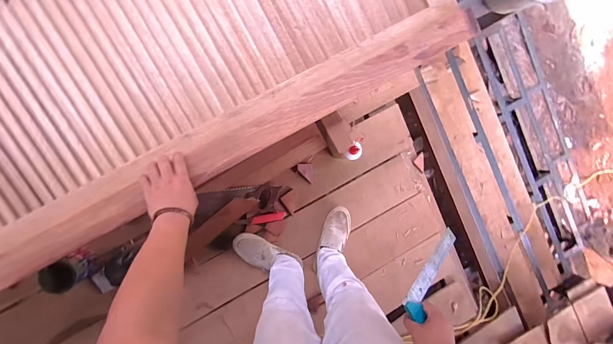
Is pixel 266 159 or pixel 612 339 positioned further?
pixel 612 339

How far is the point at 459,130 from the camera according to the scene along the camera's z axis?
155.1 cm

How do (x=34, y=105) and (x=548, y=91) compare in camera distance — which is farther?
(x=548, y=91)

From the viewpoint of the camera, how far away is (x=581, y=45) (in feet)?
6.65

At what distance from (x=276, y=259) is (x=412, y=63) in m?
0.79

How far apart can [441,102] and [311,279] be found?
3.592 feet

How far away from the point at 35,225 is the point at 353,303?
27.43 inches

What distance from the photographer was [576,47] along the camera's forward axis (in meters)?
2.03

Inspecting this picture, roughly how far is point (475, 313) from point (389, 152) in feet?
2.74

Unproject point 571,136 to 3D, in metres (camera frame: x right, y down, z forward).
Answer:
(1.989, -0.267, 2.186)

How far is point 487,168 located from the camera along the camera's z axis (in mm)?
1579

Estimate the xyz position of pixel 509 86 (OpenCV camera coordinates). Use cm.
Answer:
(133.8, -56.7, 192.0)

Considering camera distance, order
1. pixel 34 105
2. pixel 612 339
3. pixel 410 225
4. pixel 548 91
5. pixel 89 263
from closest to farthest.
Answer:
1. pixel 34 105
2. pixel 89 263
3. pixel 410 225
4. pixel 612 339
5. pixel 548 91

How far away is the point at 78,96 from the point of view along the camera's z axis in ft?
1.93

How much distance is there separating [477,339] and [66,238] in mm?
1589

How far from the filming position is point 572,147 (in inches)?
85.78

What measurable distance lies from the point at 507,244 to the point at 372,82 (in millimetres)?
1512

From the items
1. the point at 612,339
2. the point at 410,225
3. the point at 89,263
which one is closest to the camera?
the point at 89,263

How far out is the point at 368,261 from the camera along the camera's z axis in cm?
121.3

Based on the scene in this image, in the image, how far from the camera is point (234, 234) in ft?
3.65

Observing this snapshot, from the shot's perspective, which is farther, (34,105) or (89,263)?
(89,263)

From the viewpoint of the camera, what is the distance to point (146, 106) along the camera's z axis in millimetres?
606

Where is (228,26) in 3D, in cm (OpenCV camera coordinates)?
(-16.7, -31.0, 62.1)
